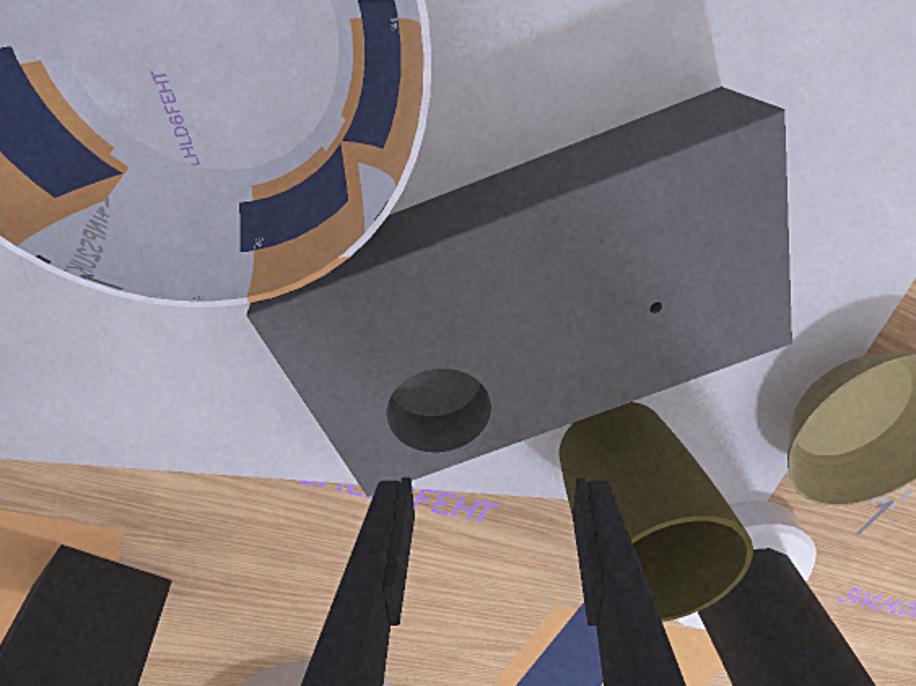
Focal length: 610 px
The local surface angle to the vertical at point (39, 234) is 8°.
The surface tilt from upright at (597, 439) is 5°.
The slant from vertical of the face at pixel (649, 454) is 4°.
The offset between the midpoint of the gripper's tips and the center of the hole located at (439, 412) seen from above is 2.4 centimetres.
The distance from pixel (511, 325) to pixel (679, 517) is 9.0 centimetres.
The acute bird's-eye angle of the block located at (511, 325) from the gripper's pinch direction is 18°.
